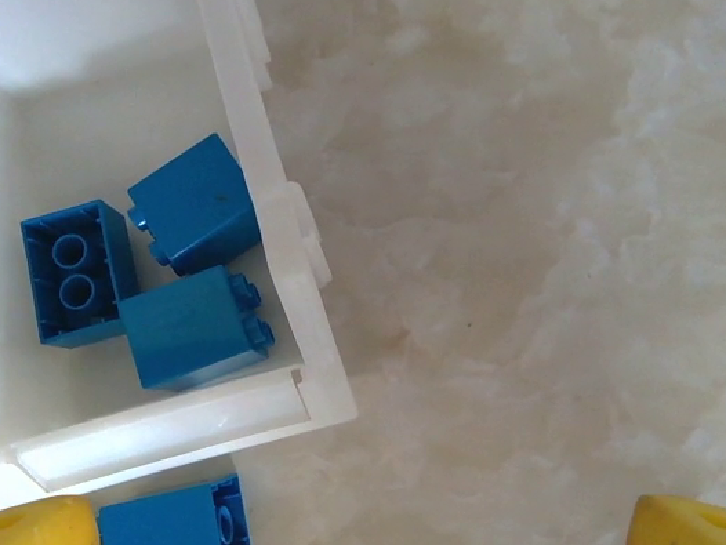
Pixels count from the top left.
Query: Cropping away the half of the image with the white bin at (x=61, y=91), which half would be kept, right or left?
A: left
B: right
Result: B
Query: If the gripper was sweeping leftward in the camera view to line up with the blue brick at (x=192, y=203) and stopped now, which describes its error, stopped short or overshot?
A: stopped short
B: overshot
Result: A
Query: If the left half of the photo were blacked out, could you still see the blue brick at (x=192, y=203)?
A: no
B: yes
Result: A
